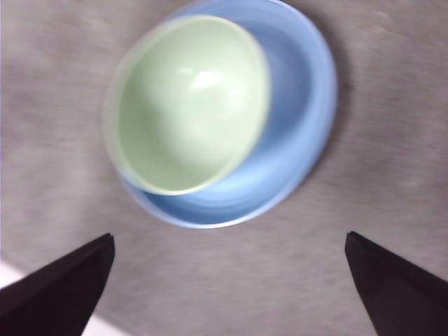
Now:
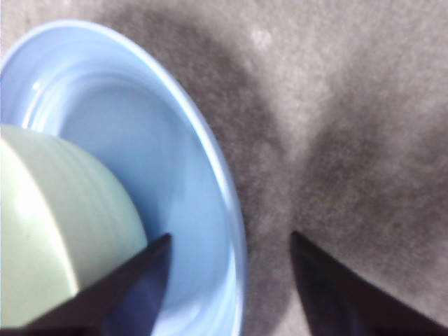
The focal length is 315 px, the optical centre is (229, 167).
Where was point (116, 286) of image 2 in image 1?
on the gripper
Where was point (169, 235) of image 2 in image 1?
on the gripper
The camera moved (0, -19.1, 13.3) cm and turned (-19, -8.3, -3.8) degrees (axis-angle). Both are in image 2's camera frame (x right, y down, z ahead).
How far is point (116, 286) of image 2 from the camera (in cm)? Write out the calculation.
In image 1: it moves with the camera, so can't triangulate
Depth: about 8.3 cm
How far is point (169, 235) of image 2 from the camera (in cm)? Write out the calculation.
In image 1: it moves with the camera, so can't triangulate
Depth: about 12.0 cm
